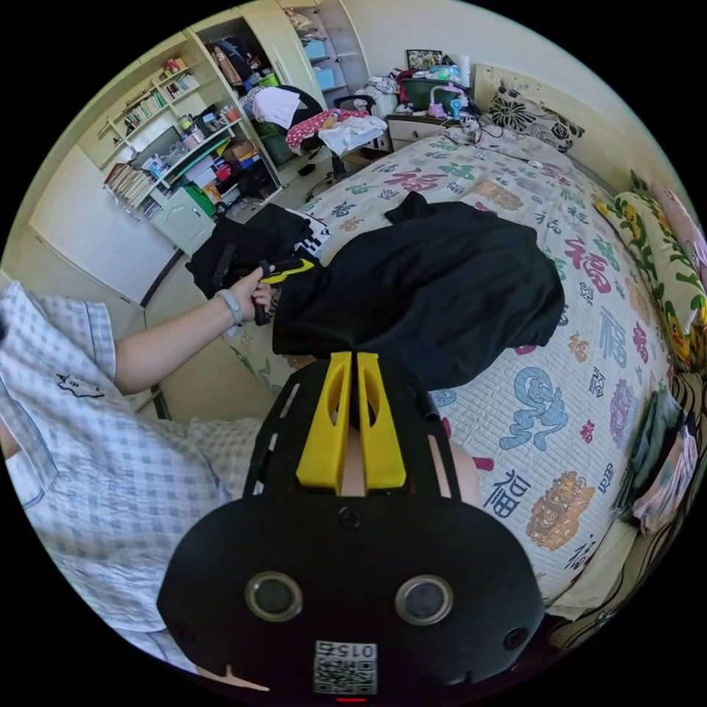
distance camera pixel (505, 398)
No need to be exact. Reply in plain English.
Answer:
From where the picture was taken, pixel (505, 398) is about 0.35 m away.
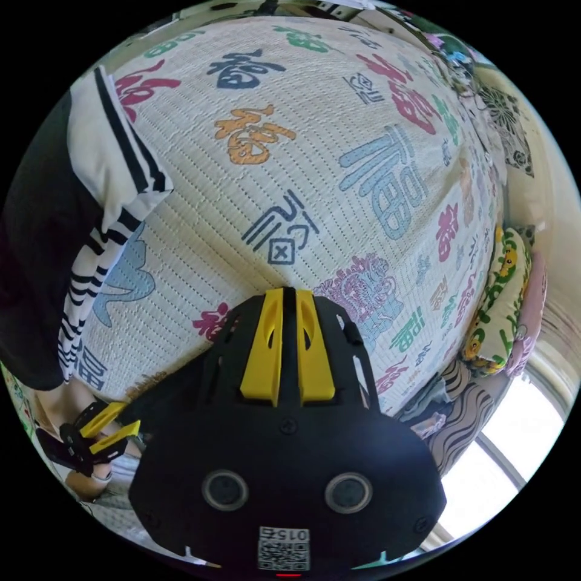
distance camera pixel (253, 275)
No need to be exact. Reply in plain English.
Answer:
From where the picture was taken, pixel (253, 275) is about 0.17 m away.
